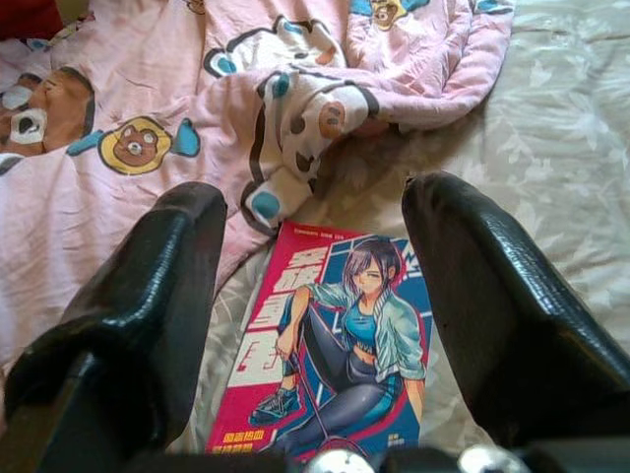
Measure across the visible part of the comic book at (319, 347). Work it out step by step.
Real size ≈ 14.1 cm
Edge pixels: (243, 336), (426, 363)
Size in the image = √((426 - 243)² + (363 - 336)²) = 185 px
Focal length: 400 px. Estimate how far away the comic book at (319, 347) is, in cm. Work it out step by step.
Depth = focal length × real size / size in the image = 400 × 14.1 / 185 = 30.5 cm
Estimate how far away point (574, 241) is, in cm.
34.1
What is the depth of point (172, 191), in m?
0.088
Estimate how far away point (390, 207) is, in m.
0.377
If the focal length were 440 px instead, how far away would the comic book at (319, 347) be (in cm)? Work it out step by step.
Depth = focal length × real size / size in the image = 440 × 14.1 / 185 = 33.5 cm
